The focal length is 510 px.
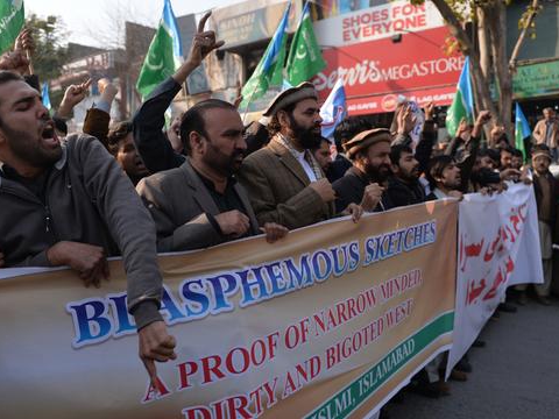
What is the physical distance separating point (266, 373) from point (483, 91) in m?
9.30

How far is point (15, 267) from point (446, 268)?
2.98 m

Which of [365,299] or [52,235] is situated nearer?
[52,235]

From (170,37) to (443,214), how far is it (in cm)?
418

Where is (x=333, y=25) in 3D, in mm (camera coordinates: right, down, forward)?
(1839, -6249, 17234)

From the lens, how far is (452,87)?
14413 millimetres

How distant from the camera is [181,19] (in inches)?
843

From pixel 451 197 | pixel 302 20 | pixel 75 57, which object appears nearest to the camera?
pixel 451 197

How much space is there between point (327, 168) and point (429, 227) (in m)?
0.96

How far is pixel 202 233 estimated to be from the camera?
1.92 m

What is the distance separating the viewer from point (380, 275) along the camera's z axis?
9.43 ft

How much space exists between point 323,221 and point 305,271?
1.13 ft

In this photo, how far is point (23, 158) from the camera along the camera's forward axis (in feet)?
5.44

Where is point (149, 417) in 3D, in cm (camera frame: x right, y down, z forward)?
(-42, 68, 169)

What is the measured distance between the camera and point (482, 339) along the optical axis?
4.84 metres

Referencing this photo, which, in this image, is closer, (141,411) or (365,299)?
(141,411)

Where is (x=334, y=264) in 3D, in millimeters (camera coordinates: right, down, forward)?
(272, 272, 2499)

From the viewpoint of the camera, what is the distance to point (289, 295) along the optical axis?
221 cm

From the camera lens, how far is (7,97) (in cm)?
162

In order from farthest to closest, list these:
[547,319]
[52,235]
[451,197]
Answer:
[547,319] → [451,197] → [52,235]

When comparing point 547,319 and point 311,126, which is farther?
point 547,319

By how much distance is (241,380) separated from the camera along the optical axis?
194 centimetres

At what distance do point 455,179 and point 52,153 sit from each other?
371cm
